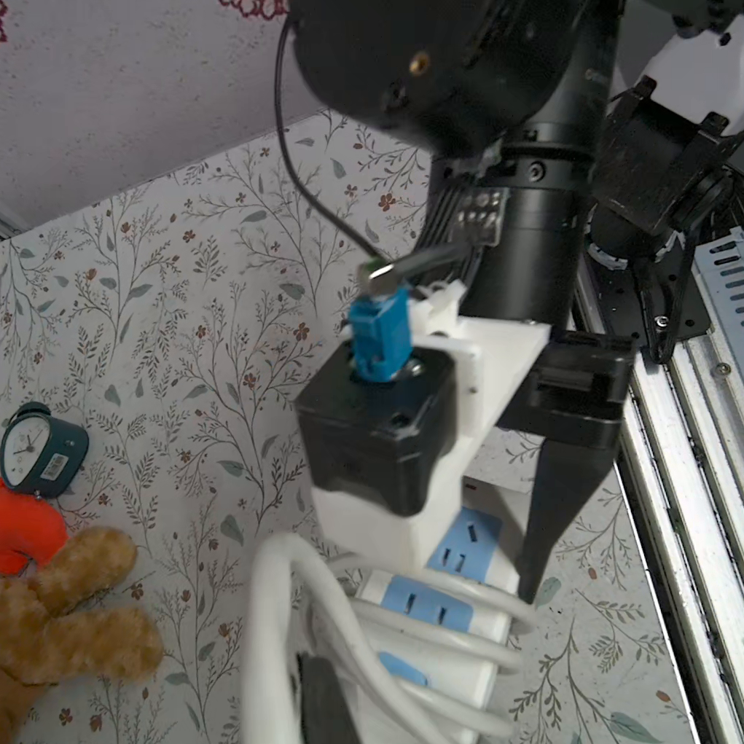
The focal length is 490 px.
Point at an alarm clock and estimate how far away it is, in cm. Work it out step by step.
Position in the image: (46, 442)
Edges: (3, 435), (76, 471)
Apparent size = √((76 - 3)² + (471 - 435)²) = 81 px
Actual size ≈ 9.5 cm
Distance = focal length · actual size / apparent size = 490 · 9.5 / 81 = 57.5 cm
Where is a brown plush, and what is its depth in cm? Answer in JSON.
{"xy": [12, 645], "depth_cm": 44.8}
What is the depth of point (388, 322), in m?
0.106
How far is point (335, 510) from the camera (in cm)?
12.4
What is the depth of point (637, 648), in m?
0.371
